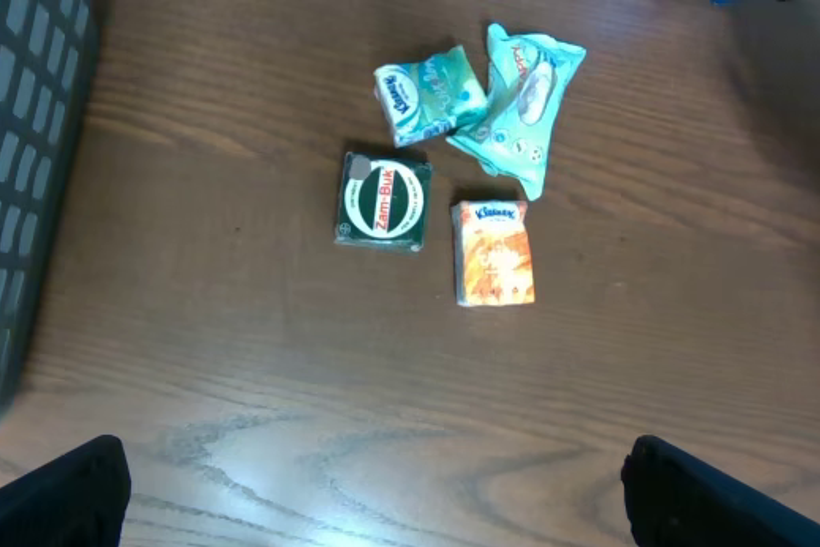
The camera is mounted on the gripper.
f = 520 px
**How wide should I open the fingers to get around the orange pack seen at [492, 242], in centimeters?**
5.1 cm

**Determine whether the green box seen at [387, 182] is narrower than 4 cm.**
No

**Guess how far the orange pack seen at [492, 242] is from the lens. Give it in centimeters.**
35.6 cm

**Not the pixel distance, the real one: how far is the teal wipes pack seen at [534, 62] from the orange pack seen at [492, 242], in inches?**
5.2 in

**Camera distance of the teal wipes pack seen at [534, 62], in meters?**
0.364 m

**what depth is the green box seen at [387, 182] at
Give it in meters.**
0.362 m

